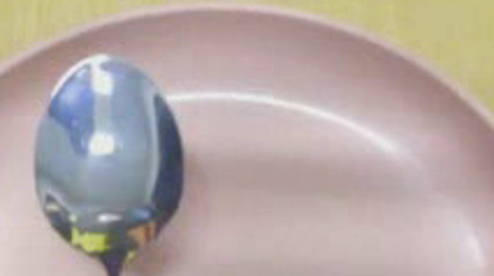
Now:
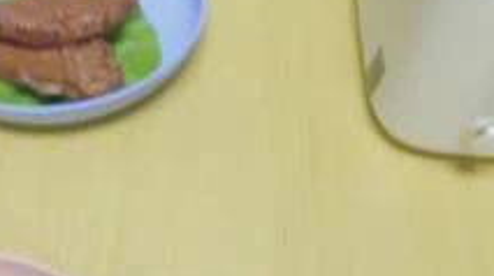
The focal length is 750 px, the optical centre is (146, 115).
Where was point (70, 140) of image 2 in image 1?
out of view
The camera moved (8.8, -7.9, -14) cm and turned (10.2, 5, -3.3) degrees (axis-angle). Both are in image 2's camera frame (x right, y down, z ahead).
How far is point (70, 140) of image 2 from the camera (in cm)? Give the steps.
Match in image 1: out of view, so can't triangulate
Estimated depth ≈ 44.4 cm
